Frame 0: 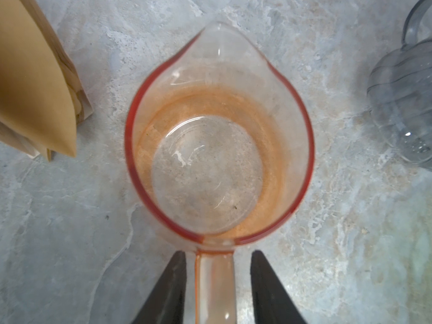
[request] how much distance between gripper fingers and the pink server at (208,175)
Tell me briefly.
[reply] Right now, the pink server at (208,175) is 7.6cm from the gripper tips.
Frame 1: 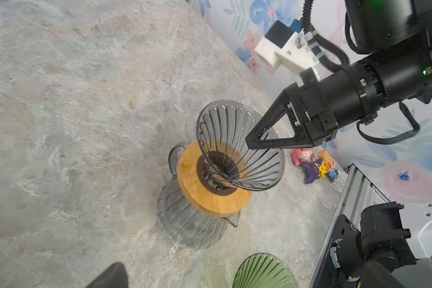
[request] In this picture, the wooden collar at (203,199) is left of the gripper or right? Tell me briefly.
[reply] To center on the wooden collar at (203,199), the arm must translate left.
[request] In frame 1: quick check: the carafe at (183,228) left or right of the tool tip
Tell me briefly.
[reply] Aligning the TCP with the carafe at (183,228) requires a shift to the left.
